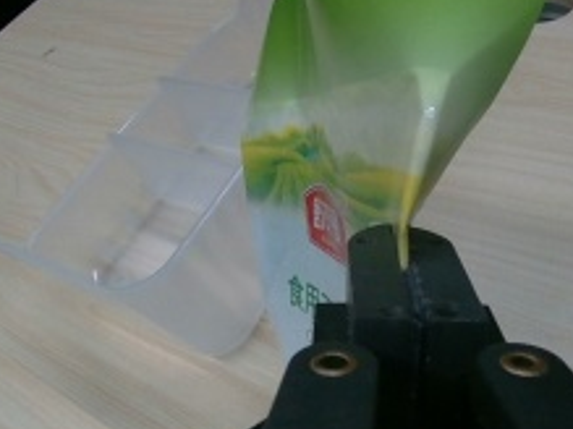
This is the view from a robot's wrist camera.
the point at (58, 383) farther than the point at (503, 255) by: 4.9cm
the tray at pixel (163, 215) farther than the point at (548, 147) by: 7.1cm
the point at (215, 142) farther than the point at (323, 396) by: 33.5cm
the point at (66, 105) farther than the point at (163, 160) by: 15.2cm
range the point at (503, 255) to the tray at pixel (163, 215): 21.8cm
